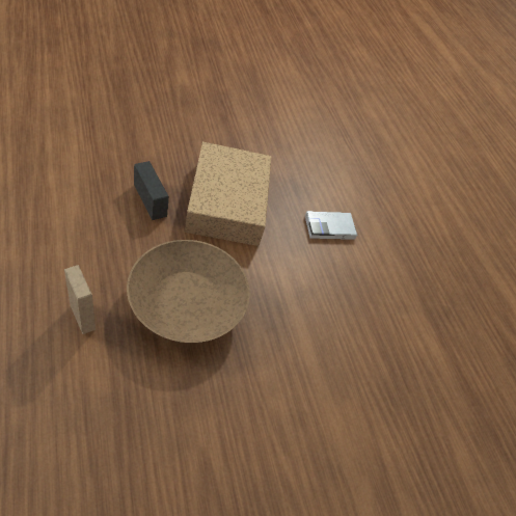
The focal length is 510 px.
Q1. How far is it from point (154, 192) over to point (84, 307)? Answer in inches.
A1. 6 in

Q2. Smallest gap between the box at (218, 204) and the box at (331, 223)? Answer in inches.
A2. 2 in

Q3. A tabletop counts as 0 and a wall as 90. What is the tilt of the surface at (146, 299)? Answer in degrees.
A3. 37 deg

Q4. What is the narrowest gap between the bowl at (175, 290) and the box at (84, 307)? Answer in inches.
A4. 1 in

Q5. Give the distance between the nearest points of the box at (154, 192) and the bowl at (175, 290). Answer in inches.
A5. 2 in

